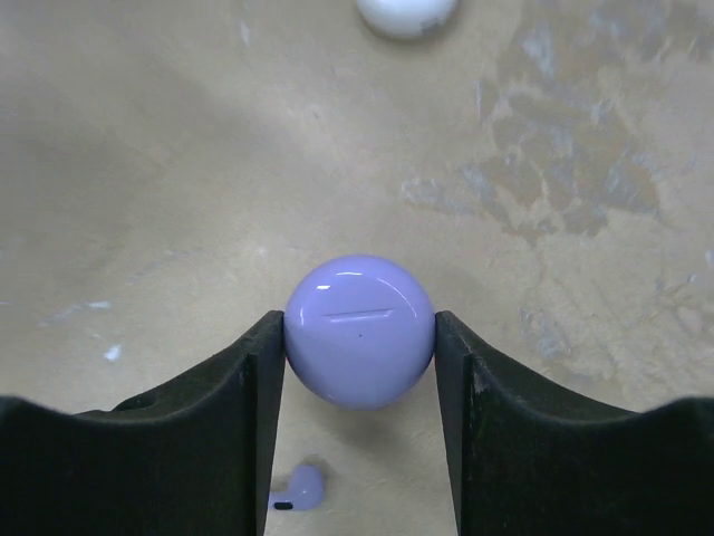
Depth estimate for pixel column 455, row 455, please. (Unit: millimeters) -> 116 mm
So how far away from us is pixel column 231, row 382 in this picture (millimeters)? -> 87 mm
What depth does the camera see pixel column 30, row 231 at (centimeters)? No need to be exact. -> 19 cm
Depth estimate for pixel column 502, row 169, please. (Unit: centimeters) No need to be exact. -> 20 cm
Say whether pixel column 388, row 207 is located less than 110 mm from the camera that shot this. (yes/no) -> no
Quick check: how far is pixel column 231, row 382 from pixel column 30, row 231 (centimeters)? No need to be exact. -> 17 cm
